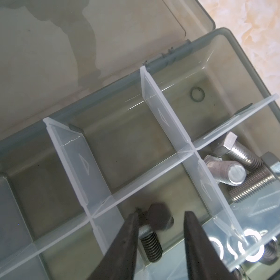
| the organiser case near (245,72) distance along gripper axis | 7.1 cm |
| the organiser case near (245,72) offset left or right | 7.2 cm right |
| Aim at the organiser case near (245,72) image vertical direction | up |
